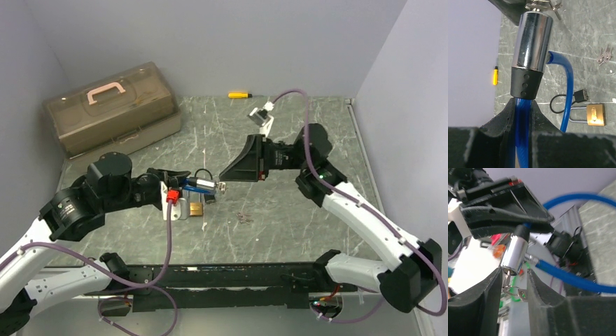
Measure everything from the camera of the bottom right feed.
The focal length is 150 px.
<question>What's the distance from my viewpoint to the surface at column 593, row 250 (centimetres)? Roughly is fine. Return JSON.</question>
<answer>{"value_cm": 56}</answer>
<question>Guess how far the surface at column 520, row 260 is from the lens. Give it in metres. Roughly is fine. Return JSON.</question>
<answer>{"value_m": 0.17}</answer>
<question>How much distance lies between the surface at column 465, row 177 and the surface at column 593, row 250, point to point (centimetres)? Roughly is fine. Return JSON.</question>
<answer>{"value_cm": 47}</answer>
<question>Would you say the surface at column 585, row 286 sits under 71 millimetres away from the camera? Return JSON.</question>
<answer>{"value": false}</answer>
